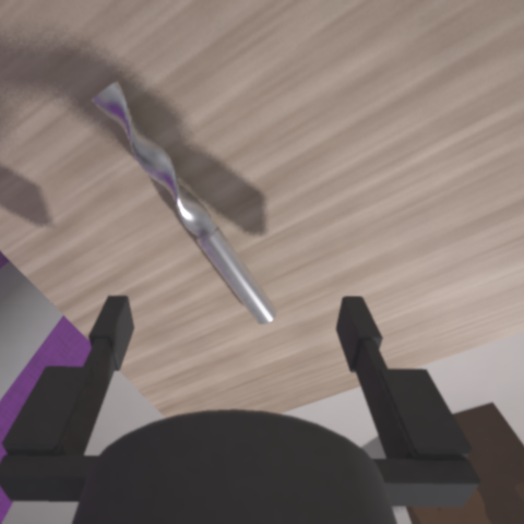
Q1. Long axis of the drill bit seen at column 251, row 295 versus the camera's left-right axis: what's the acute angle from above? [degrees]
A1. 60 deg.

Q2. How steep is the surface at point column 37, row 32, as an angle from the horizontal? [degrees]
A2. 0 deg.

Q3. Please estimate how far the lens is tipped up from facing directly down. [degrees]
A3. 29 deg.

